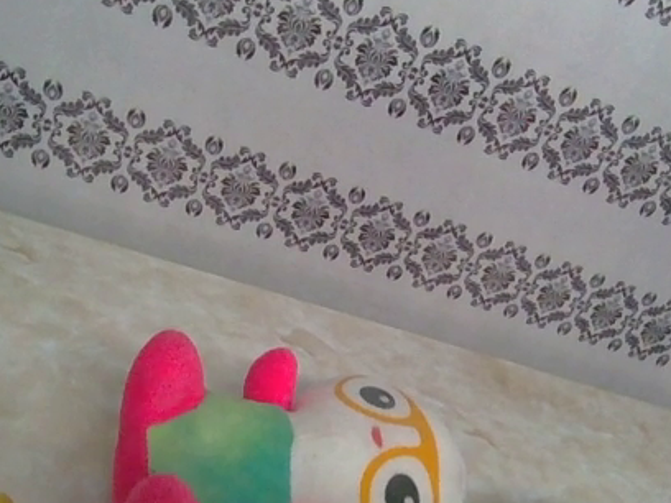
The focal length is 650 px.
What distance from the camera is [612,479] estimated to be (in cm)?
50.9

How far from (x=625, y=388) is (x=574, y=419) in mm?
113

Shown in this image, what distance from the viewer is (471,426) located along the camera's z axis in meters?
0.495

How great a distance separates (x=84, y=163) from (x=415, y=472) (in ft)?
1.138

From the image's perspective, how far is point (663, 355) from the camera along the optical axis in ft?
2.083

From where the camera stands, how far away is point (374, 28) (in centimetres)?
47.0

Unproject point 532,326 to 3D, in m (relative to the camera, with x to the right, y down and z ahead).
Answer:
(0.186, 0.071, 0.607)

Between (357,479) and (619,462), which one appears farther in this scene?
(619,462)

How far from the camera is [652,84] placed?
503mm

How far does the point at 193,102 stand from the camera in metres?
0.486

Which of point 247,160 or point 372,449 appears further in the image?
point 247,160

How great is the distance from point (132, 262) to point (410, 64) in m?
0.259

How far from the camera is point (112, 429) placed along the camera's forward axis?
363 millimetres

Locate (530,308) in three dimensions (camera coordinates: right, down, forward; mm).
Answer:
(181, 53, 597)

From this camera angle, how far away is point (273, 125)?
1.636 ft

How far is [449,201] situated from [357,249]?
0.284ft

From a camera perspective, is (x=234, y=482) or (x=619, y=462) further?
(x=619, y=462)

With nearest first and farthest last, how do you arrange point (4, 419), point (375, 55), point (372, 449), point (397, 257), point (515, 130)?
point (372, 449) < point (4, 419) < point (375, 55) < point (515, 130) < point (397, 257)

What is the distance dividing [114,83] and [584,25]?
344 mm

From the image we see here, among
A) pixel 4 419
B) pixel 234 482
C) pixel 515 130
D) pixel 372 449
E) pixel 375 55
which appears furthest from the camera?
pixel 515 130

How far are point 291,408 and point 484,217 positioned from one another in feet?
0.899

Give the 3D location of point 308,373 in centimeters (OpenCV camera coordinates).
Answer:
(-2.0, 9.1, 47.4)

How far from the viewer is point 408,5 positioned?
1.523 ft
